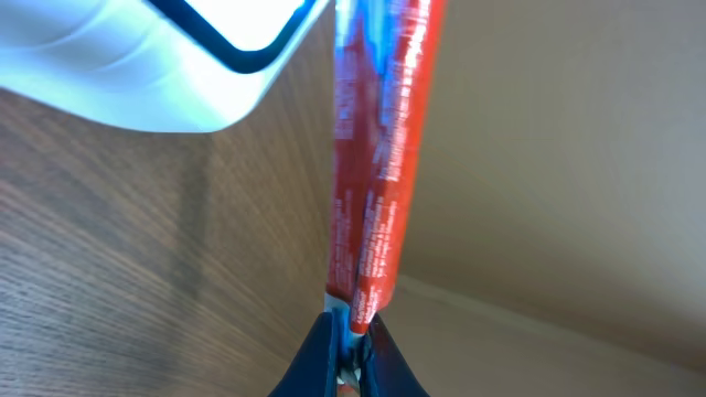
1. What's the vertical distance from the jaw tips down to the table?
11.8 cm
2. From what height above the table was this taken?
14.0 cm
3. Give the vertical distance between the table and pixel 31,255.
0.0 cm
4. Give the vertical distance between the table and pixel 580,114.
20.0 cm
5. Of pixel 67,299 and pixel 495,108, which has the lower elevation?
pixel 67,299
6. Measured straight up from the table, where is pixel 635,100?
22.9 cm
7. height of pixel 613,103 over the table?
21.7 cm
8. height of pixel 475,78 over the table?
11.6 cm
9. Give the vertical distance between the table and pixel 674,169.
28.4 cm
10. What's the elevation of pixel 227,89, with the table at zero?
6.6 cm
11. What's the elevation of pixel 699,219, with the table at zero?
33.2 cm
